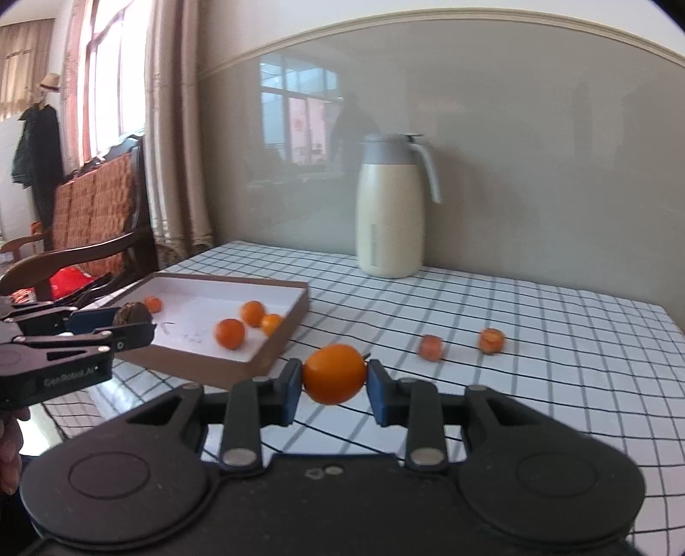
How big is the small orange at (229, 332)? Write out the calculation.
True span ≈ 4.0 cm
Opposite edges: (229, 318), (229, 349)
Span in the image = 349 − 318 = 31 px
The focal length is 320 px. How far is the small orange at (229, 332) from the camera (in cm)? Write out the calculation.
Distance from the camera = focal length × true span ÷ span in the image = 320 × 4.0 ÷ 31 = 41.3 cm
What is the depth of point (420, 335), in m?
0.426
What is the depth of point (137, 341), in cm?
19.9
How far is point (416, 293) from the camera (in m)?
0.545
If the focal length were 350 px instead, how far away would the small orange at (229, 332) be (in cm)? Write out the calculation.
Distance from the camera = focal length × true span ÷ span in the image = 350 × 4.0 ÷ 31 = 45.2 cm
